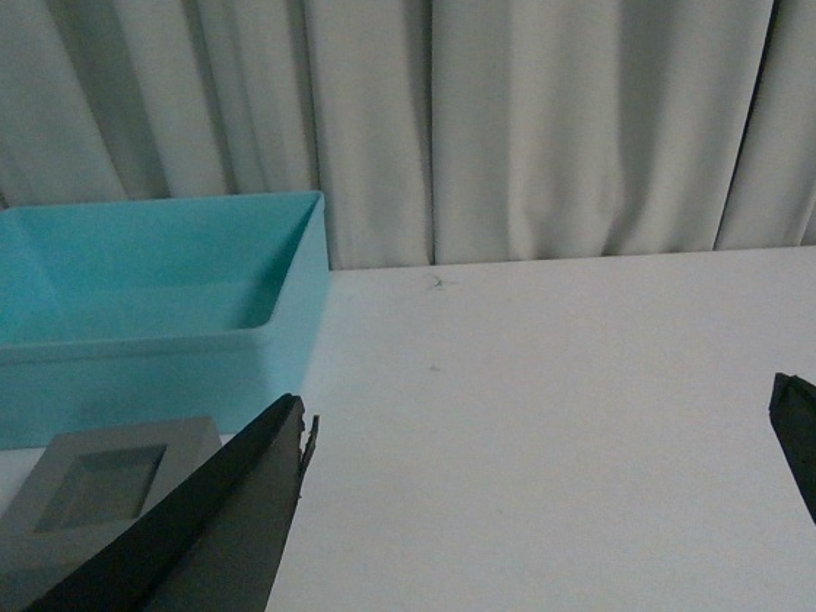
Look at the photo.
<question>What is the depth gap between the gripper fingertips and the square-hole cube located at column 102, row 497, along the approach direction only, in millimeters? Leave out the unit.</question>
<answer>141</answer>
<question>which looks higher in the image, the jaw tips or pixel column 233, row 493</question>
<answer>the jaw tips</answer>
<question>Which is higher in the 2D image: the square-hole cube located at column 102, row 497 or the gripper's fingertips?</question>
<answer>the gripper's fingertips</answer>
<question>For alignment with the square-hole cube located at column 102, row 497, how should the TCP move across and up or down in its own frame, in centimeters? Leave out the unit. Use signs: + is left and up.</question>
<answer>(+21.6, -20.6)</answer>
